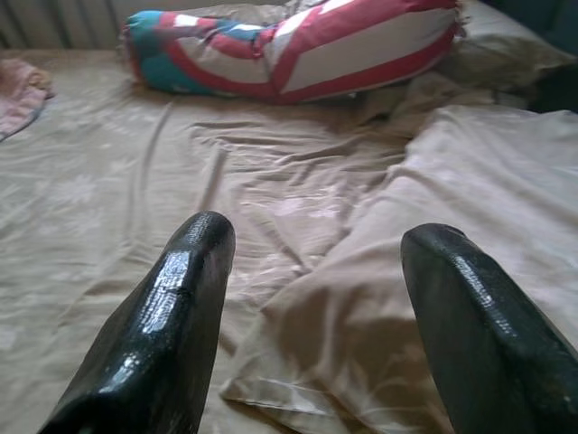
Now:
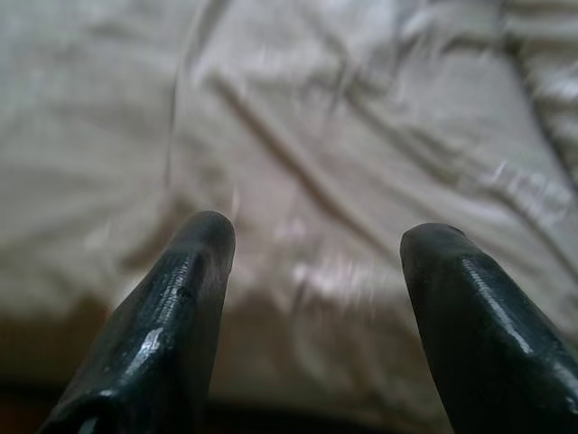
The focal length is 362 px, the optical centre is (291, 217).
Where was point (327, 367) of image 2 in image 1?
out of view
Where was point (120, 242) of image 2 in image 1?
out of view
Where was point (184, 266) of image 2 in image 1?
on the gripper
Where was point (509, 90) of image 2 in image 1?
hidden
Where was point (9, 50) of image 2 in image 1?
[29, 318]
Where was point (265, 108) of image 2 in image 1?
[234, 329]
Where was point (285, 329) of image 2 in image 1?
out of view
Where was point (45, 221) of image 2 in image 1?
out of view
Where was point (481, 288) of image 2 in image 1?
on the gripper
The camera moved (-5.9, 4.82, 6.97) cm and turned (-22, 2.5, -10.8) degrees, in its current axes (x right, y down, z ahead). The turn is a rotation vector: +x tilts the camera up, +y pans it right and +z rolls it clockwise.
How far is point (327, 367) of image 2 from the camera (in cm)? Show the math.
Same point in image 1: out of view, so can't triangulate
Depth ≈ 24.4 cm
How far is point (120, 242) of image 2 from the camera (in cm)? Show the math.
Same point in image 1: out of view, so can't triangulate
Depth ≈ 23.6 cm
